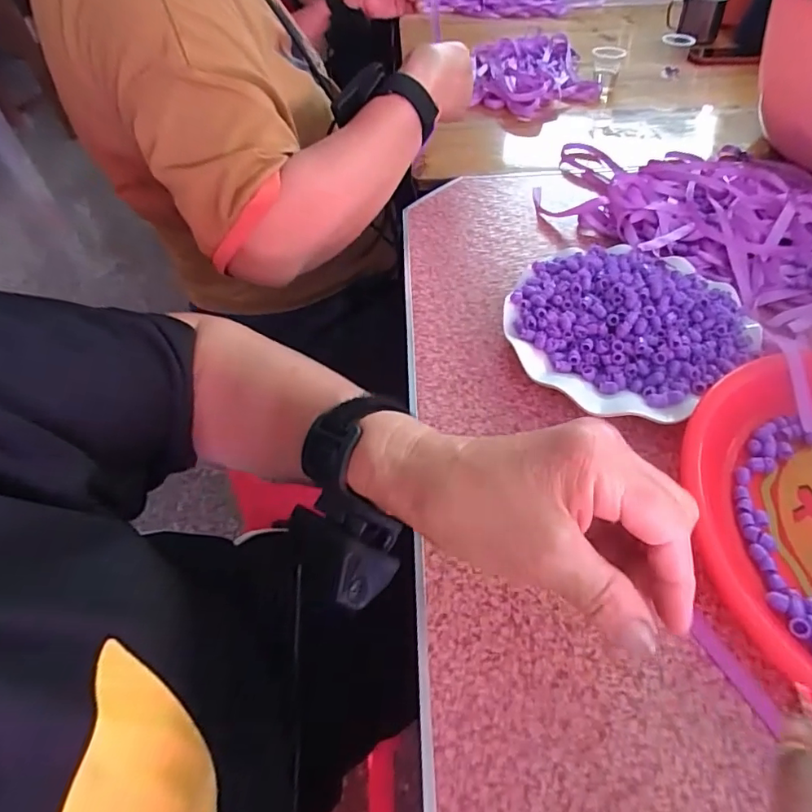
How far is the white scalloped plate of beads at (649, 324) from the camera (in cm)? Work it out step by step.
Endpoints: (503, 334), (763, 336)
True span ≈ 19.7 cm
Span in the image = sqrt((763 - 503)^2 + (336 - 334)^2) = 260 px
Focal length ≈ 520 px
Depth = focal length * true span / span in the image = 520 * 19.7 / 260 = 39.4 cm
